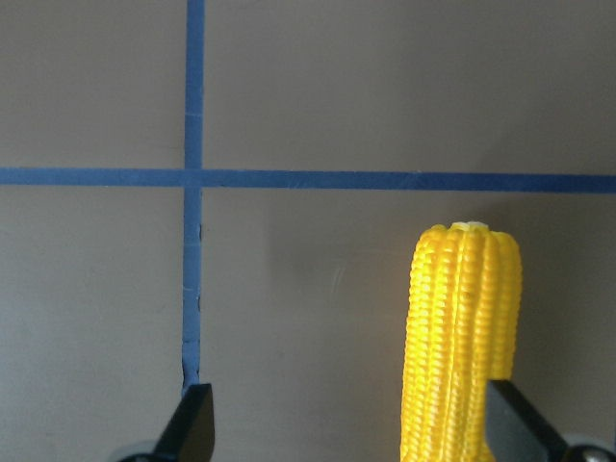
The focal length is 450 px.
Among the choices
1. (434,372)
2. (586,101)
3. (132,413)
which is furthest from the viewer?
(132,413)

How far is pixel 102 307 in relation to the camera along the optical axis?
249 millimetres

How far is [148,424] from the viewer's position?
25.1 centimetres

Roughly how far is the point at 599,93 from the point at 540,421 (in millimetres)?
188

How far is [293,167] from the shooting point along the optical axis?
0.24 metres

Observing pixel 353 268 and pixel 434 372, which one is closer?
pixel 434 372

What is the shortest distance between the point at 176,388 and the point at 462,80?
228mm

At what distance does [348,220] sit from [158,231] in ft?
0.34

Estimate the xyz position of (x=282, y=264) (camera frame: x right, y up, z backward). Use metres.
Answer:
(-0.016, -0.019, -0.243)

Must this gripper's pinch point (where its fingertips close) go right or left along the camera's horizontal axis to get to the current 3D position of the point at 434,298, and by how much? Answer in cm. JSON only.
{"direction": "right", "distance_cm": 4.4}

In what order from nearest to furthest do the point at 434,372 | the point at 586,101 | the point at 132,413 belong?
the point at 434,372
the point at 586,101
the point at 132,413

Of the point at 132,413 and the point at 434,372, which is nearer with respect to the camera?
the point at 434,372

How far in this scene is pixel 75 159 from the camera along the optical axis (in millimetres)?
245

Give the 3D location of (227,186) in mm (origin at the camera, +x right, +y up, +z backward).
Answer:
(-46, 24, -242)

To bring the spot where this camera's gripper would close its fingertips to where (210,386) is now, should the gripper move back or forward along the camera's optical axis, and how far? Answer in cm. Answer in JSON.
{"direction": "back", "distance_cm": 1.8}

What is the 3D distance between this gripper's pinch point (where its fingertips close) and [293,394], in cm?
9.4

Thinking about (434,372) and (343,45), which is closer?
(434,372)

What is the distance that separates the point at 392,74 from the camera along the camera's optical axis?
235 millimetres

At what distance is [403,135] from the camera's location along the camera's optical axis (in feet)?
0.78

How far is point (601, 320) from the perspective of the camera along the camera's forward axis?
23.6 cm

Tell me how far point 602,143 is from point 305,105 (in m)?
0.16

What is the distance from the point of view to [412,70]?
0.23m

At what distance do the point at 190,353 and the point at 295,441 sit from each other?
0.08 m

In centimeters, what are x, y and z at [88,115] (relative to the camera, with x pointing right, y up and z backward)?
(-12.3, 6.3, -24.4)

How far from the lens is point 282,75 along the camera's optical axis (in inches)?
9.36

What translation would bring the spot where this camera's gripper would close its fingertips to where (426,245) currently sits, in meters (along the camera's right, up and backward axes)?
(0.042, 0.051, -0.047)

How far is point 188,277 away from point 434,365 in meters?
0.14
